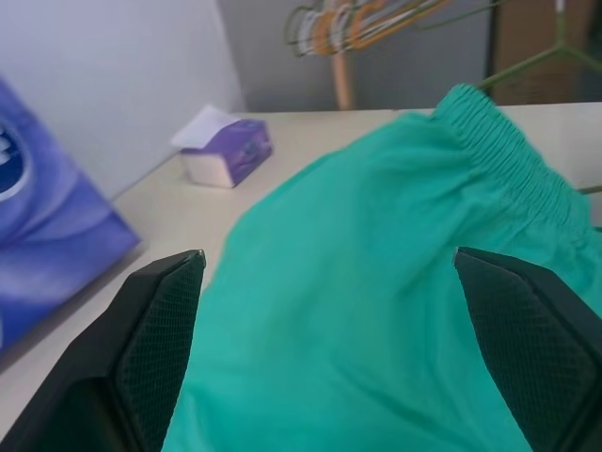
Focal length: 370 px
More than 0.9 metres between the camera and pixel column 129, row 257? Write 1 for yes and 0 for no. 0
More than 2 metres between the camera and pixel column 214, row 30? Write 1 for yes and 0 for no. 0
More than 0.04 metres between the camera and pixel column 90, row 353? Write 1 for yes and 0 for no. 1
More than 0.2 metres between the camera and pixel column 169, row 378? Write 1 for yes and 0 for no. 0
